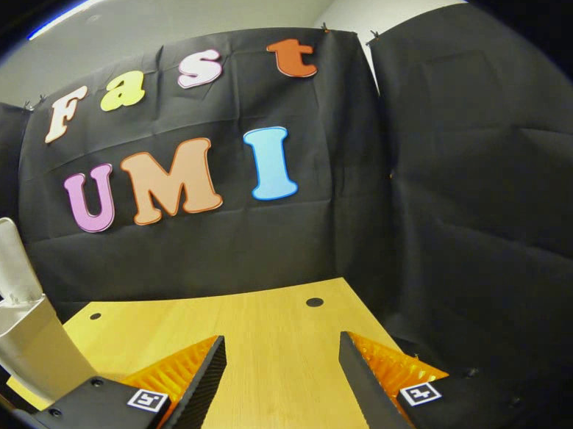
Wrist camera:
**Could you tell me how far apart point 307,195 and point 303,152 really are?
1: 18.7 centimeters
2: 9.1 centimeters**
1

**Point 303,152 — depth?
1: 88.0 centimeters
2: 150.3 centimeters
3: 51.5 centimeters**
1

**Range to point 179,271?
1: 44.9 centimeters
2: 81.6 centimeters
3: 24.8 centimeters
4: 13.6 centimeters**
2

**Depth estimate for point 307,195, please.
1: 87.9 centimeters
2: 42.8 centimeters**
1

**Tell me which of point 475,236 and point 397,178 sits nearer to the lens.
1: point 475,236
2: point 397,178**
1

**In this picture, how far from the camera is point 215,162?
1: 83.3 centimeters
2: 56.6 centimeters**
1

**Find the depth of point 302,293.
1: 21.5 centimeters
2: 72.6 centimeters
3: 39.5 centimeters
4: 11.7 centimeters**
2

